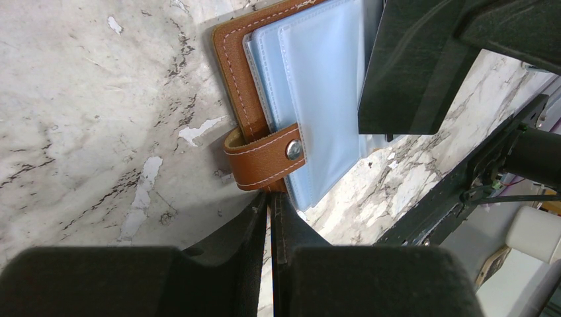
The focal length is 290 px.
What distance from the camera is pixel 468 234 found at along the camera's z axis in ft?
1.470

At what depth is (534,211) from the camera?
0.619 metres

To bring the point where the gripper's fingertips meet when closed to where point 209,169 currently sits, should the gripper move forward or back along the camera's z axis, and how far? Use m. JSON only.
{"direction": "back", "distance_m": 0.024}

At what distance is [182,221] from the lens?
0.417 feet

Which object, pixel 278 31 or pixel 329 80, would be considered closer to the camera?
pixel 278 31

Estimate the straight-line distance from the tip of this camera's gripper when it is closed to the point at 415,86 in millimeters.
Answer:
96

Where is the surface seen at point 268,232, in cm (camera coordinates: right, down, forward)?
(-0.9, 4.0, 16.2)

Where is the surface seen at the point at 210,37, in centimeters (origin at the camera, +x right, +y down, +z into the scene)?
(-2.7, -4.6, 10.4)

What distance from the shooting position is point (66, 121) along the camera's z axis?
0.088m

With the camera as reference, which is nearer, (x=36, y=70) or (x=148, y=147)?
(x=36, y=70)

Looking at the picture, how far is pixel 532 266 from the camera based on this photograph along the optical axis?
210.8 centimetres

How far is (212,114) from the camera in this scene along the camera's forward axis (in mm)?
116

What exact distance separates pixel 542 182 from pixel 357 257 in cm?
43.6

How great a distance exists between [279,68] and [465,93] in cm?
21.5

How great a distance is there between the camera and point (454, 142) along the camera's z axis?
28.0cm

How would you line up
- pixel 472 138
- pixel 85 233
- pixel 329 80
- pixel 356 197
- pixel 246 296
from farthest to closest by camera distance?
pixel 472 138 > pixel 356 197 > pixel 329 80 > pixel 85 233 > pixel 246 296

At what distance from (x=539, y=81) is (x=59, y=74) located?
499mm

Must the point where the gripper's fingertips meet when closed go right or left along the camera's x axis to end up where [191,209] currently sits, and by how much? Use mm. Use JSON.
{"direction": "left", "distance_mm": 34}

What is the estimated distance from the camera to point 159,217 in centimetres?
12.0

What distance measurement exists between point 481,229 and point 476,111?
11.98 inches

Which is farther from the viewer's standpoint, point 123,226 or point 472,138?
point 472,138

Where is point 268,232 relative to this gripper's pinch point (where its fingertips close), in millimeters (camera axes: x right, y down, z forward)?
(-1, 22, 14)

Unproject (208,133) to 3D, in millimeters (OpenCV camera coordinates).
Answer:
(-31, -12, 118)

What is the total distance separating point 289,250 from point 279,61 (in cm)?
7.2

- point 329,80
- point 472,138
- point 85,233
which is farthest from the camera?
point 472,138

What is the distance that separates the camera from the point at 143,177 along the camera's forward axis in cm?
10.9
